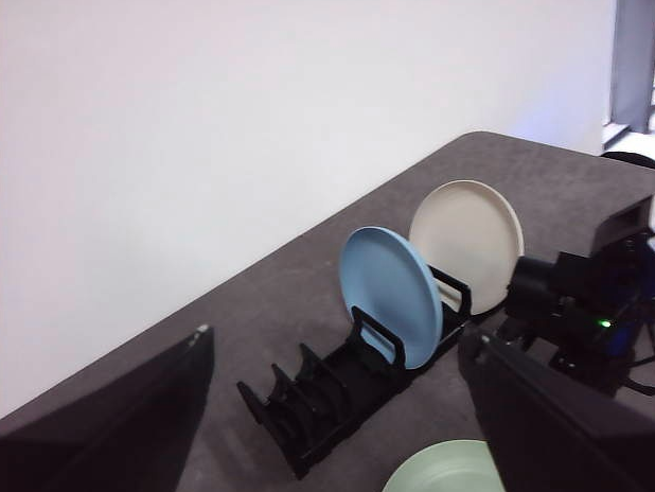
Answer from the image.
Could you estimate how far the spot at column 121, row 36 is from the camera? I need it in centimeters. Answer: That's 69.4 cm.
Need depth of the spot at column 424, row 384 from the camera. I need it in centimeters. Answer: It's 65.4 cm away.
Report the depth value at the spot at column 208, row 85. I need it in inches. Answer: 31.1 in, roughly.
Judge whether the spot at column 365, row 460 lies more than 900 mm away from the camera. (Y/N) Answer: N
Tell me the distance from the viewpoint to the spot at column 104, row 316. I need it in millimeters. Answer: The spot at column 104, row 316 sits about 842 mm away.
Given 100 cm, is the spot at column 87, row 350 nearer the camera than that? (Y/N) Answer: Y
